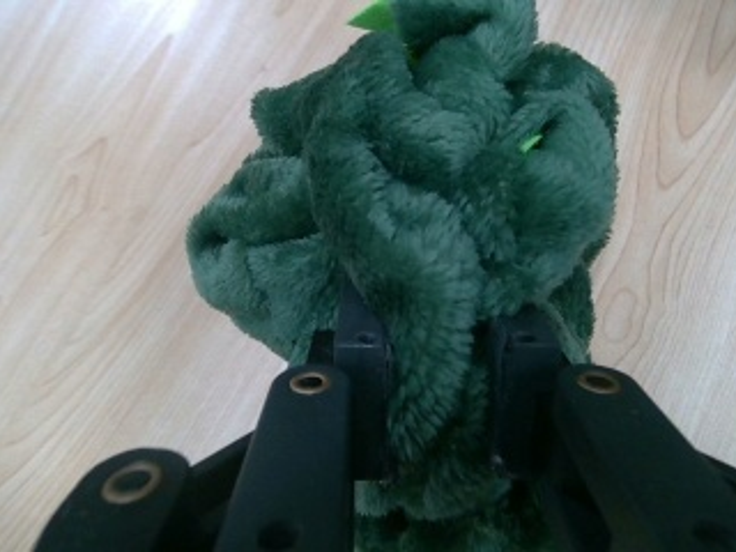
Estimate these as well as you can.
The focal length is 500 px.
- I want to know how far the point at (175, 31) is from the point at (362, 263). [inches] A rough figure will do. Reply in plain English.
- The 3D distance between the point at (175, 31) and the point at (362, 263) comes to 10 in.
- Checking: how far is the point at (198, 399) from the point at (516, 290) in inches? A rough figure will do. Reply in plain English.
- Measured point to point, the point at (198, 399) and the point at (516, 290) are 7 in apart.
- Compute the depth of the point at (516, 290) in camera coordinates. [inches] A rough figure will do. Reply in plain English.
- Relative to the camera, the point at (516, 290) sits at a depth of 3 in.
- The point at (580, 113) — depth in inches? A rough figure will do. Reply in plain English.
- In this image, the depth of the point at (580, 113) is roughly 3 in.
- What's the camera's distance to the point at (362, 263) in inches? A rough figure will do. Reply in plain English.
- From where the picture was taken, the point at (362, 263) is about 3 in away.
